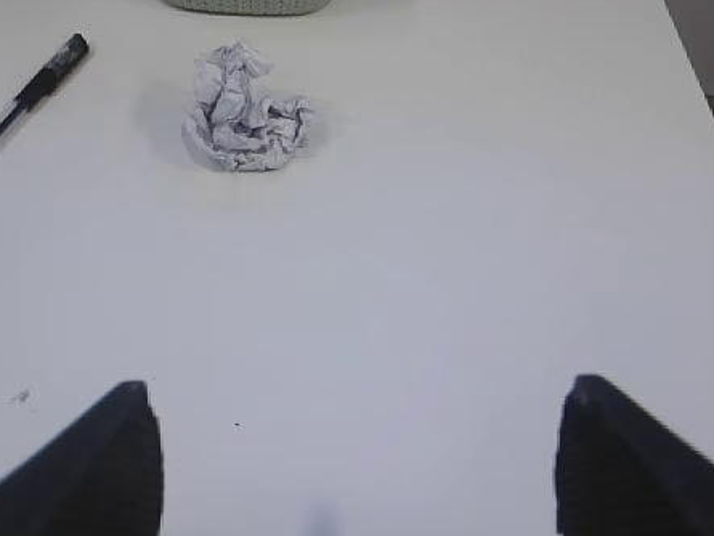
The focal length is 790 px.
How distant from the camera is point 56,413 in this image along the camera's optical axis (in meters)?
0.349

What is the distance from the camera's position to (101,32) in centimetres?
50.6

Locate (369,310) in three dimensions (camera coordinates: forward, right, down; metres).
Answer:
(0.396, 0.006, 0.021)

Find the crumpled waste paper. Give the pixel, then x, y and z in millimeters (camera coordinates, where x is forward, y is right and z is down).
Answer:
(244, 121), at (424, -61, -80)

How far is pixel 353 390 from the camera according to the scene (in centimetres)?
36.9

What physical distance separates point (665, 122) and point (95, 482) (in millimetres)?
486

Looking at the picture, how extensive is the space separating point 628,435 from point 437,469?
263 millimetres

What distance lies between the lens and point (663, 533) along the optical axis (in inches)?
3.35

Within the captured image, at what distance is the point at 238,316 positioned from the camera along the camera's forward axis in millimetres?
387

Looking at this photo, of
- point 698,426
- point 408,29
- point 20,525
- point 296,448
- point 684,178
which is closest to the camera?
point 20,525

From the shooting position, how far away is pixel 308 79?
0.498 meters

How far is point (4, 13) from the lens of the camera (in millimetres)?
507

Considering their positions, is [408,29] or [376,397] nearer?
[376,397]

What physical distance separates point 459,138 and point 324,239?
0.117m

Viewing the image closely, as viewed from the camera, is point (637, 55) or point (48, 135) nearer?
point (48, 135)

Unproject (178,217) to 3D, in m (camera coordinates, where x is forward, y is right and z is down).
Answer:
(0.420, -0.095, -0.027)

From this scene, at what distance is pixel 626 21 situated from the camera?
570 mm

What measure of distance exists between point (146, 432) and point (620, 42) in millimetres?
525
